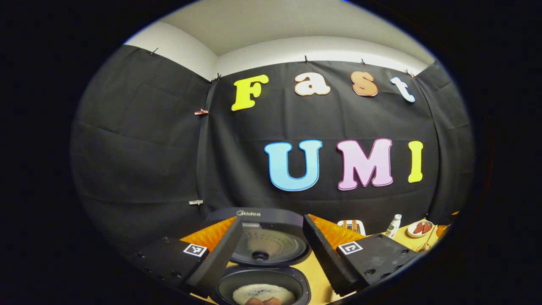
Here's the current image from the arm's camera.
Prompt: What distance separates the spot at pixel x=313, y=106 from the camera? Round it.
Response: About 30 inches

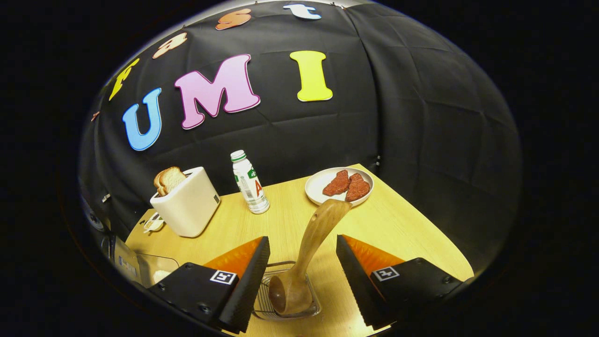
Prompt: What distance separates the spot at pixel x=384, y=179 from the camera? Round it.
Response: About 31 inches

